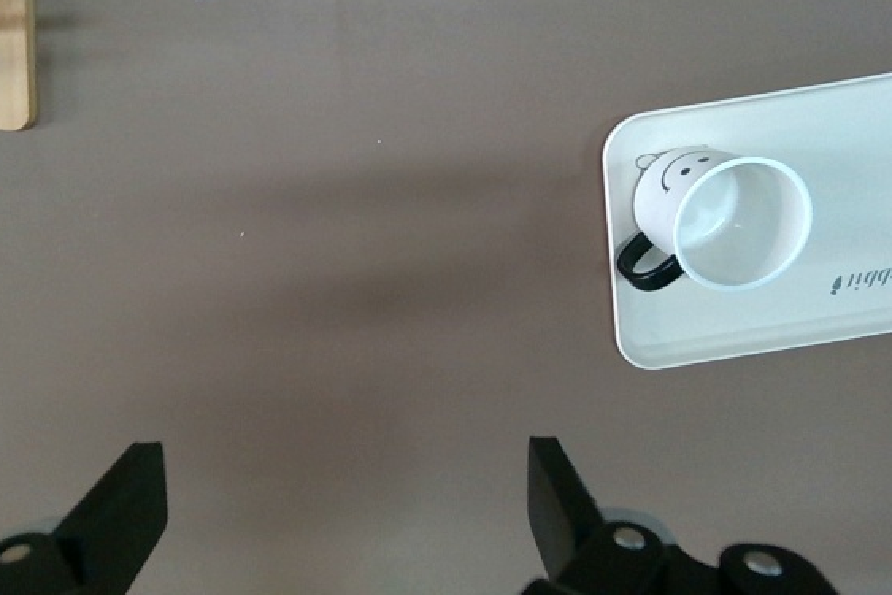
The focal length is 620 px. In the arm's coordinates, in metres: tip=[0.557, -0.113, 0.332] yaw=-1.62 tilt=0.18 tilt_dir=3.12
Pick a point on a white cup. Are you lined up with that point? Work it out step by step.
White cup: pixel (727, 218)
Going straight down, the gripper lands at: (373, 188)
Gap right in the picture ≈ 0.282 m
Gap up in the picture ≈ -0.028 m
Picture right, in the arm's axes = (cos(yaw), sin(yaw)) = (cos(-1.62), sin(-1.62)) = (-0.049, -0.999)
Picture up, in the arm's axes = (-sin(yaw), cos(yaw)) = (0.999, -0.049)
Move = gap right × picture right + gap up × picture up = 0.282 × (-0.049, -0.999) + (-0.028) × (0.999, -0.049) = (-0.042, -0.280) m
New position = tip + move = (0.557, -0.113) + (-0.042, -0.280) = (0.515, -0.393) m
Distance to move = √((-0.042)² + (-0.280)²) = 0.283 m
Lined up (within 0.02 m)? 0.283 ≥ 0.02, so no
